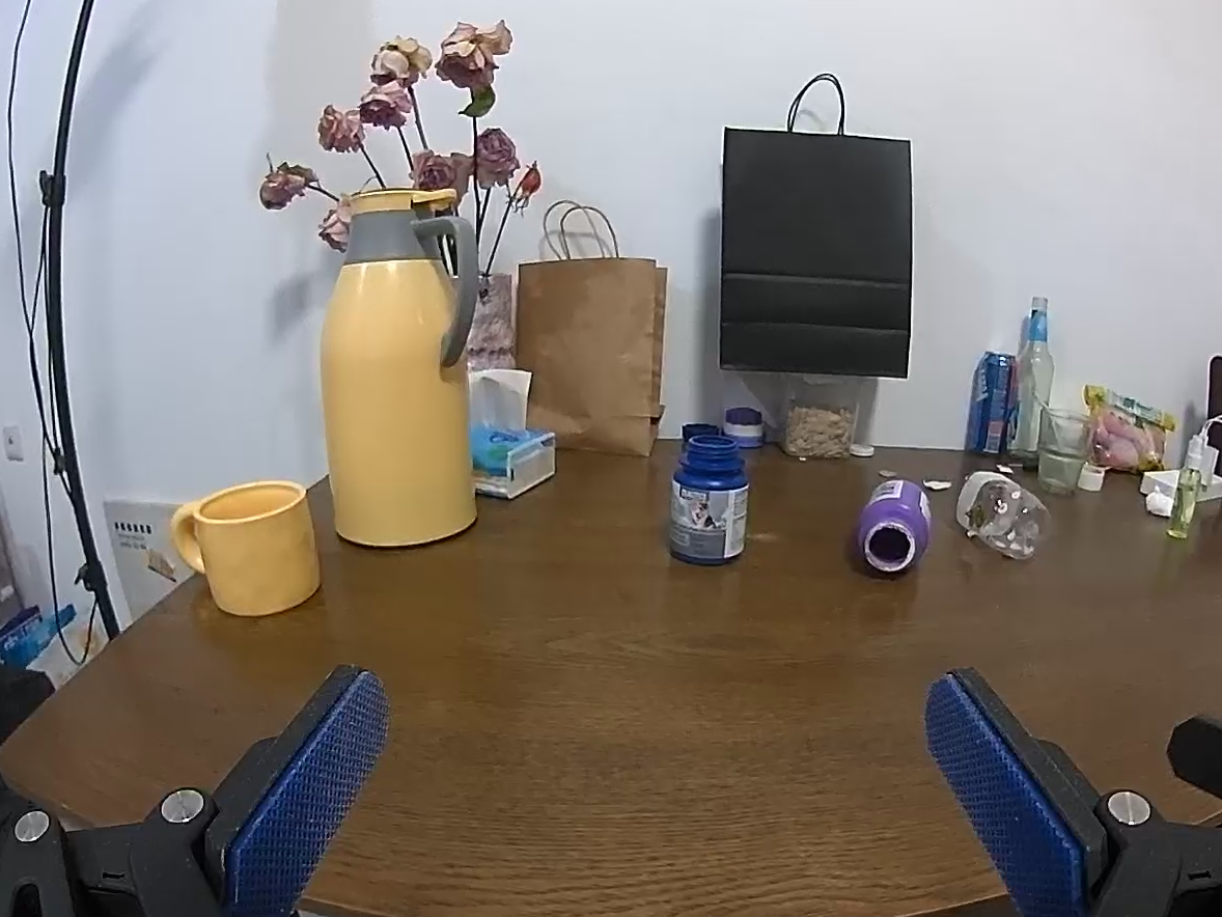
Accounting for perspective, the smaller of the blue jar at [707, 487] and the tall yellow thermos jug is the blue jar.
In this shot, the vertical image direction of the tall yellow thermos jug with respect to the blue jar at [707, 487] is up.
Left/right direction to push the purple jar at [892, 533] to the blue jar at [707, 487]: left.
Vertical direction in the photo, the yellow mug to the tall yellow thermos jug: up.
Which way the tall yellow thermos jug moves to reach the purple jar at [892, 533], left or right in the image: right.
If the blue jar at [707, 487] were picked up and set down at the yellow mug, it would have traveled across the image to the left.
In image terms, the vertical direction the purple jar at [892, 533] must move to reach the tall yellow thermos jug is up.
